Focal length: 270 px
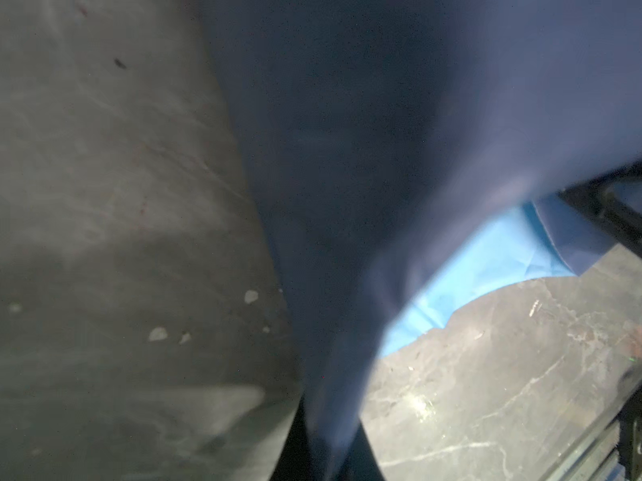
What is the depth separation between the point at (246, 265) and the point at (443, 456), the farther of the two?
Relative to the point at (246, 265), the point at (443, 456) is further back by 5.2 centimetres.
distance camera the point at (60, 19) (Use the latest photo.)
Along the camera's viewing axis, the point at (60, 19) is 6.5 centimetres out.
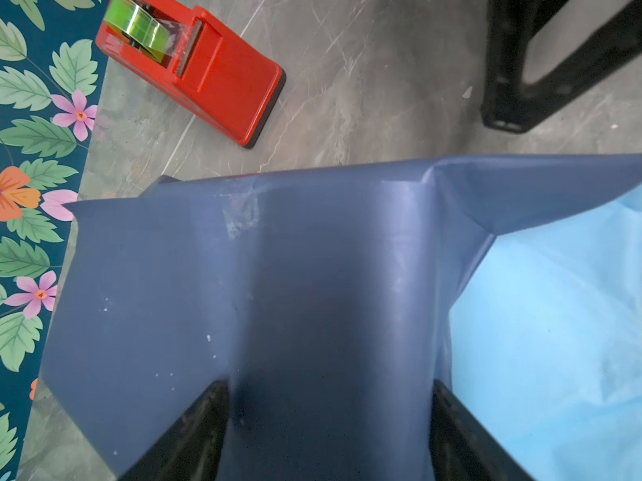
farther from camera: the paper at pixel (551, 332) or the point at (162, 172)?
Measured from the camera, the farther of the paper at pixel (551, 332) and the point at (162, 172) is the point at (162, 172).
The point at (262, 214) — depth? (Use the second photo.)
The point at (262, 214) has a depth from the camera of 9.4 centimetres.
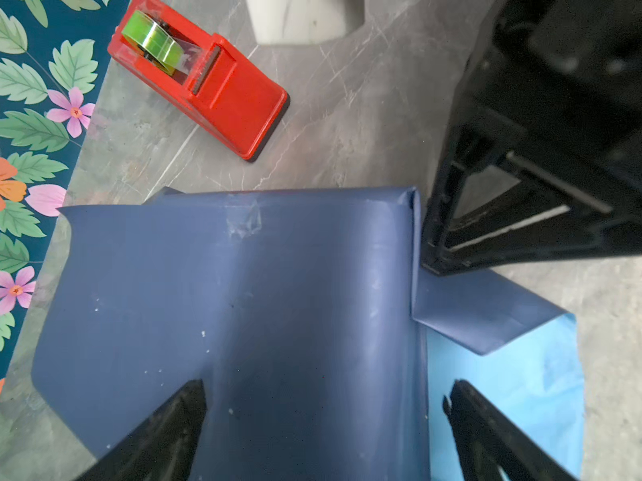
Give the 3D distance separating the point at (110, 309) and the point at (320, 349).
The distance separating the point at (110, 309) and the point at (320, 349) is roughly 12.9 centimetres.
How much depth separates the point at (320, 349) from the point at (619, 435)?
Seen from the camera, the point at (619, 435) lies further off than the point at (320, 349) by about 2.0 centimetres.
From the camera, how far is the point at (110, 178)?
The depth of the point at (110, 178) is 33.5 centimetres.
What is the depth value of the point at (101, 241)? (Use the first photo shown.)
The depth at the point at (101, 241) is 7.2 centimetres.
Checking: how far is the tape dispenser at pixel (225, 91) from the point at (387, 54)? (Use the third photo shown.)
The point at (387, 54) lies at a distance from the tape dispenser at pixel (225, 91) of about 11.7 centimetres.
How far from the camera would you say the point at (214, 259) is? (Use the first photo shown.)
The point at (214, 259) is at a depth of 8.4 centimetres.
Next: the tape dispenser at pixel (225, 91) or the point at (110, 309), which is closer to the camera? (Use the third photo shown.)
Of the tape dispenser at pixel (225, 91) and the point at (110, 309), nearest the camera position is the point at (110, 309).
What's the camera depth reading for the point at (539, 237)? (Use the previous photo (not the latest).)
Measured from the camera, the point at (539, 237) is 11.4 centimetres away.
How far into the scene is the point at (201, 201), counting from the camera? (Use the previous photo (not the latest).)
Along the camera's viewing axis, the point at (201, 201) is 11.2 centimetres out.
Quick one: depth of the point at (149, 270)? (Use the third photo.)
The range from the camera to the point at (149, 270) is 14.1 centimetres.
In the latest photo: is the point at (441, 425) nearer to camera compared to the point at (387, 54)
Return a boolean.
true
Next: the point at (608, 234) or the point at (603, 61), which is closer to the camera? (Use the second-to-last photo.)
Between the point at (608, 234) and the point at (603, 61), the one more in the foreground is the point at (603, 61).
